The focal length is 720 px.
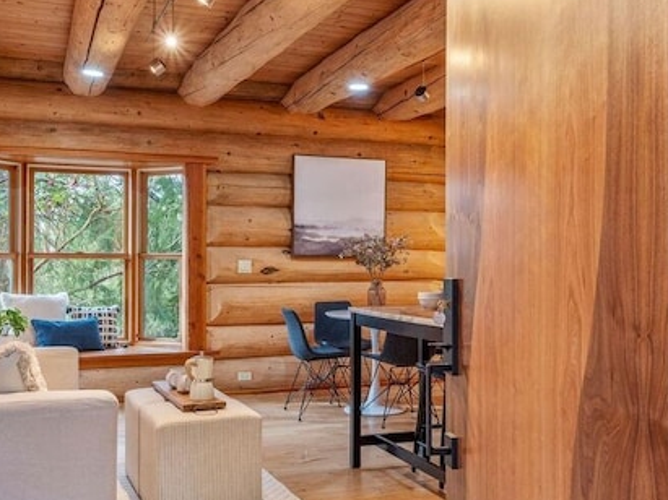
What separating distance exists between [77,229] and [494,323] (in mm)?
5439

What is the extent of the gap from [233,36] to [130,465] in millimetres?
2779

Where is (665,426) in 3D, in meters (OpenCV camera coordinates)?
(0.49, 0.26, 1.07)

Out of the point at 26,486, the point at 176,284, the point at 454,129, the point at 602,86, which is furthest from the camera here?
the point at 176,284

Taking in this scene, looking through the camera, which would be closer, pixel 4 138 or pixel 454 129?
pixel 454 129

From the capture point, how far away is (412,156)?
281 inches

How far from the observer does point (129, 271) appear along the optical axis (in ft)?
21.1

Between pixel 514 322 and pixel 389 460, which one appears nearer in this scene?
pixel 514 322

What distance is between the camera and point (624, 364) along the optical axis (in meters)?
1.15

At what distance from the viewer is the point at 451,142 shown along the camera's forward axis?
5.51 ft

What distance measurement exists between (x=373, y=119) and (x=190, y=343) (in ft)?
8.83

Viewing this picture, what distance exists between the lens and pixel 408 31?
470cm

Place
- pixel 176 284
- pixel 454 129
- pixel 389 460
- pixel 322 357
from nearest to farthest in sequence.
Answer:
pixel 454 129
pixel 389 460
pixel 322 357
pixel 176 284

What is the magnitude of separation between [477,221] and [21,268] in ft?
17.6

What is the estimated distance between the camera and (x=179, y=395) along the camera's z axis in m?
3.60

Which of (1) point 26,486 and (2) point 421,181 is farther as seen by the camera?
(2) point 421,181

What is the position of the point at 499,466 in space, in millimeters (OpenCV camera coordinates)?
(339, 444, 1466)

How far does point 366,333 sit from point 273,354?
35.8 inches

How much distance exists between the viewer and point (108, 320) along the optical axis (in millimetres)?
6239

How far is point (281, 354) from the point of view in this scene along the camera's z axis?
6.60 metres

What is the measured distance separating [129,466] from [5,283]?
112 inches

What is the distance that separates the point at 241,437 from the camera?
333 cm

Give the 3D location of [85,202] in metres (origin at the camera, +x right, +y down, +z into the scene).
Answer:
(-2.18, -0.42, 6.33)
